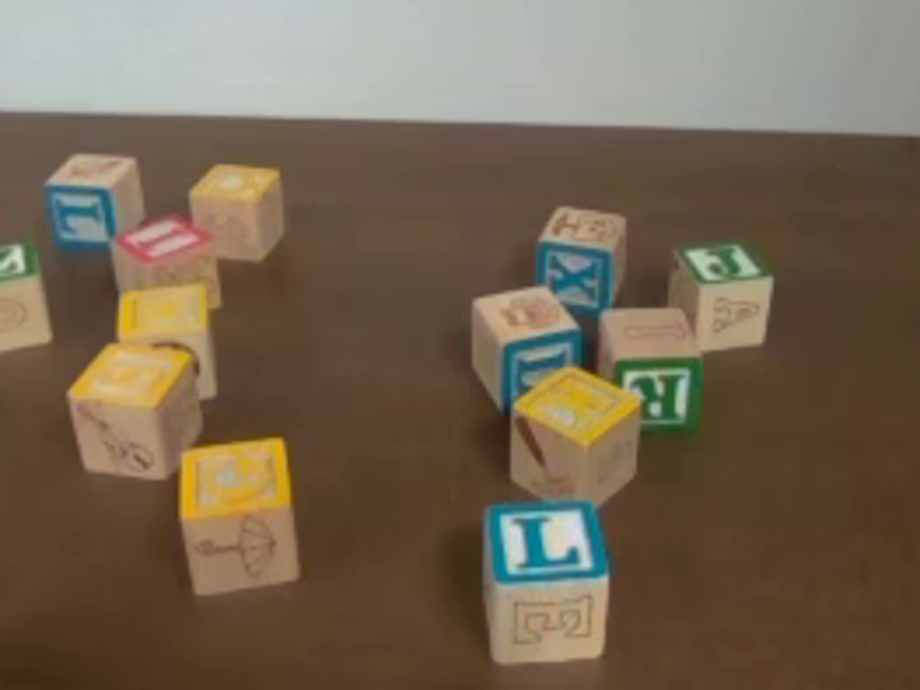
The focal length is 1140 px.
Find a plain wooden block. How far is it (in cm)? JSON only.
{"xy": [239, 190], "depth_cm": 49.8}
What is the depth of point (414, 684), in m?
0.304
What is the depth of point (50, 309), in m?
0.468
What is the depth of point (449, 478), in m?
0.379
